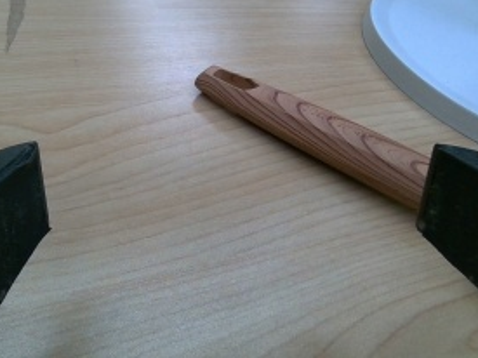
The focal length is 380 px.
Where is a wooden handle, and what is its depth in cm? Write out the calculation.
Location: (350, 146)
Opposite edges: (304, 150), (324, 109)
Span in pixels = sqrt((324 - 304)^2 + (150 - 109)^2) = 46 px
Real span ≈ 1.9 cm
Depth = focal length * real span / span in pixels = 380 * 1.9 / 46 = 15.7 cm
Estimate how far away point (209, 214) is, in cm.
13.9
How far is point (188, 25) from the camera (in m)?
0.23
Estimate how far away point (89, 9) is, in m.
0.23
